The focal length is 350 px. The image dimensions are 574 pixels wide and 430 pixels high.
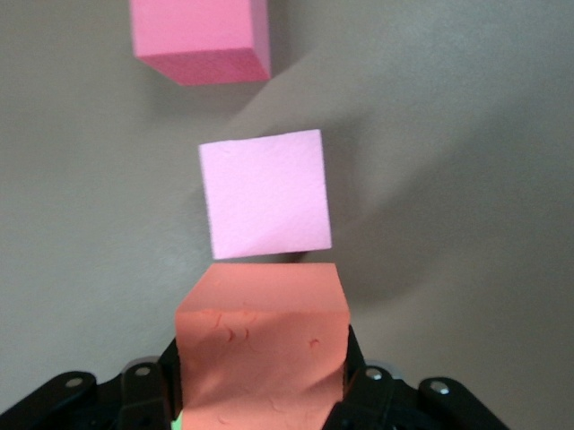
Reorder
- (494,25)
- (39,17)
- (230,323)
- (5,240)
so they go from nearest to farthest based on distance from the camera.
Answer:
(230,323) → (494,25) → (39,17) → (5,240)

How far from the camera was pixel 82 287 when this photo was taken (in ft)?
0.835

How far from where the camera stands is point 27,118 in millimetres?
243

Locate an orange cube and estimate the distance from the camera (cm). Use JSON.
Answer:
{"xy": [262, 345], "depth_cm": 12.4}

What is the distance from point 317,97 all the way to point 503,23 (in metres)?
0.121

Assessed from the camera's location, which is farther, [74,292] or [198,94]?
[74,292]

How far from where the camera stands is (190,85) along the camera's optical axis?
0.758 ft

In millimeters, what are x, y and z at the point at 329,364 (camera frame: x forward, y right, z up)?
(123, 14, -52)

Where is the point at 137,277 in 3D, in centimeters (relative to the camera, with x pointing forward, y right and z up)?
(25.0, -11.0, -4.2)

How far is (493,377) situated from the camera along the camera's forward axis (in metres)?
0.236

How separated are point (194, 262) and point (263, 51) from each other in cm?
14.5

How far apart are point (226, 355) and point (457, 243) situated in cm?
17.3

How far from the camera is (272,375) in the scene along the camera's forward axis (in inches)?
4.94

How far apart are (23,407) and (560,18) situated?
313 millimetres

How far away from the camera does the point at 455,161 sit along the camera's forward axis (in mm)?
223

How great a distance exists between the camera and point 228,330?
0.123m

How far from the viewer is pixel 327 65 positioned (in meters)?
0.223

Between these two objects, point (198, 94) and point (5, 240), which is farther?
point (5, 240)
